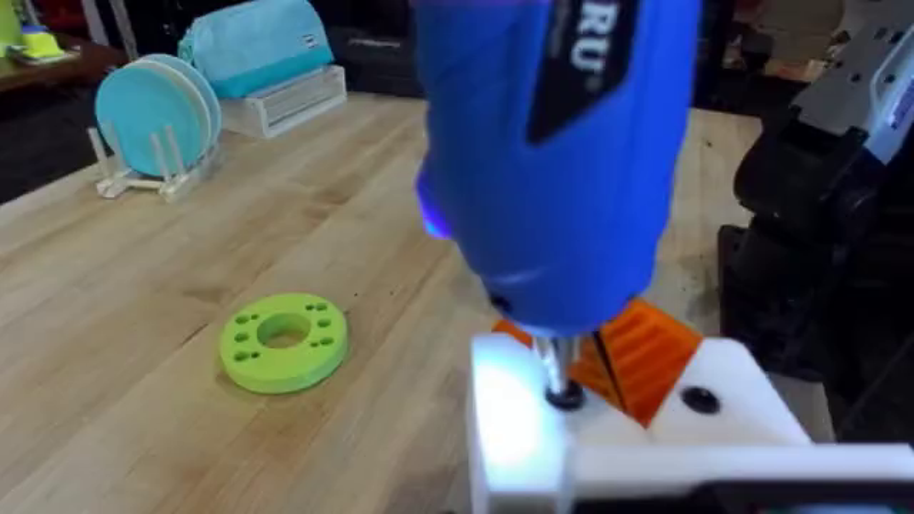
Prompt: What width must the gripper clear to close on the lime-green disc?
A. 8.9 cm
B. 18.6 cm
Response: A

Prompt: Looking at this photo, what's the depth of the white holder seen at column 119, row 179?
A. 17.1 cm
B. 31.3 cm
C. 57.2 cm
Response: C

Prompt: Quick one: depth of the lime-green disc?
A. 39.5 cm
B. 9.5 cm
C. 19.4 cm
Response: A

